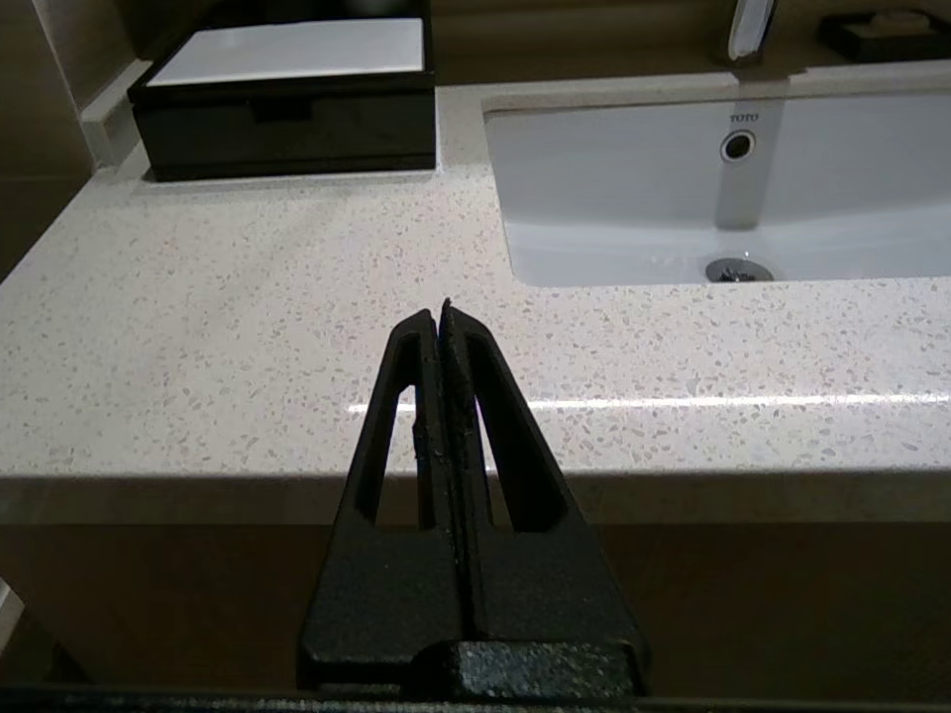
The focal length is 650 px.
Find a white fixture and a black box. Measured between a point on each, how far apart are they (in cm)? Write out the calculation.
White fixture: at (866, 191), depth ≈ 62.7 cm
Black box: at (342, 120), depth ≈ 46.1 cm
Offset across the image ≈ 50.0 cm
Depth offset = 62.7 - 46.1 = 16.6 cm
Total distance = √(offset across the image² + depth offset²) = √(50.0² + 16.6²) = 52.7 cm
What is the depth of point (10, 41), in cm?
45.9
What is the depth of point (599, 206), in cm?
65.4
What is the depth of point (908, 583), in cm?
33.9
